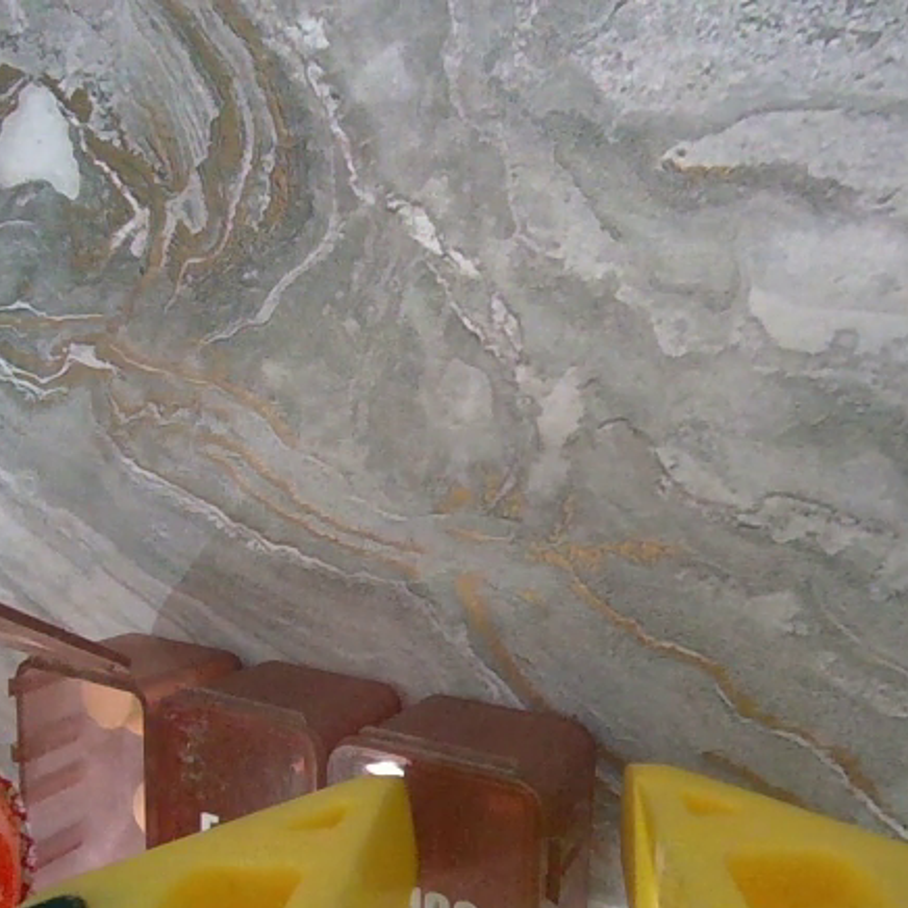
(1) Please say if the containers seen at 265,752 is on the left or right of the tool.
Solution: Left.
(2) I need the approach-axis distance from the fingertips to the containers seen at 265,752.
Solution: Around 1.1 cm.
